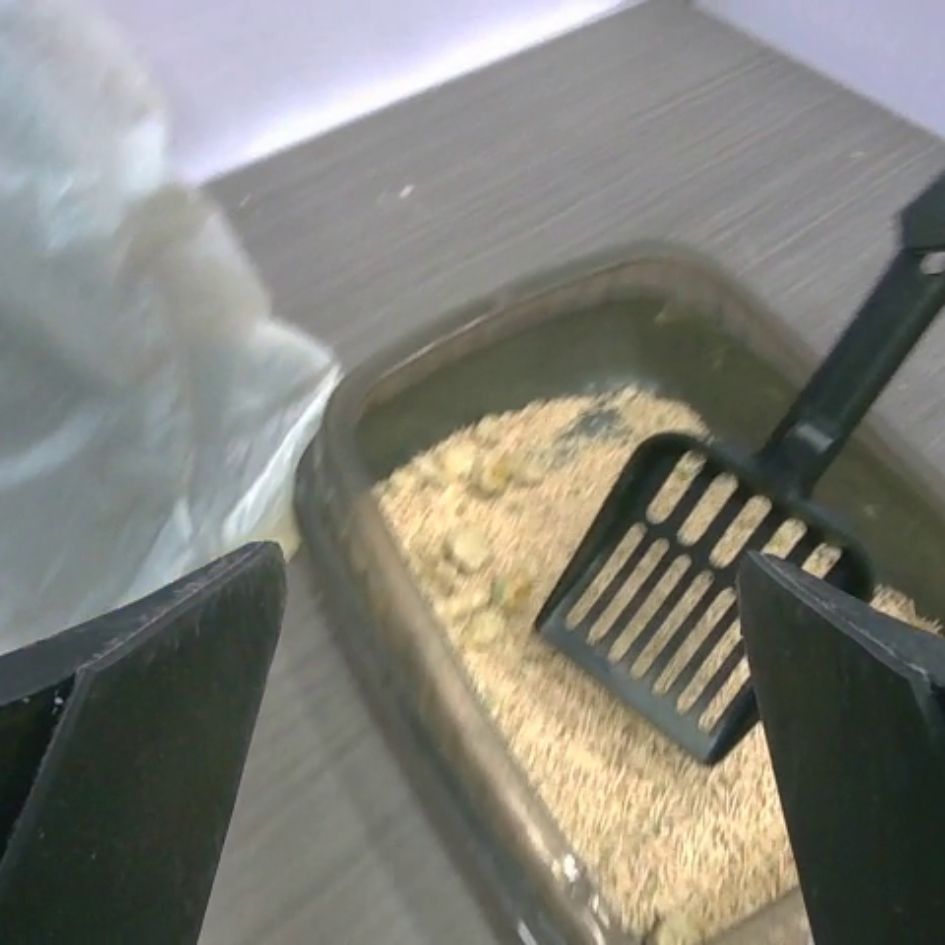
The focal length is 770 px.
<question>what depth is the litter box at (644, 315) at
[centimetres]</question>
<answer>43.6 cm.</answer>
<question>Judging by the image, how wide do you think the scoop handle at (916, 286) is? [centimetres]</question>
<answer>2.0 cm.</answer>
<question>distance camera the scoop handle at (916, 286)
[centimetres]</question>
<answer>24.0 cm.</answer>
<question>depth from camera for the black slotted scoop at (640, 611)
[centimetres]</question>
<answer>30.9 cm.</answer>
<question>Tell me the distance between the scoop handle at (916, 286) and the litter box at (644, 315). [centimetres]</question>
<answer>20.6 cm.</answer>
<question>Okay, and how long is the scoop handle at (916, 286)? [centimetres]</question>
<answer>8.7 cm.</answer>
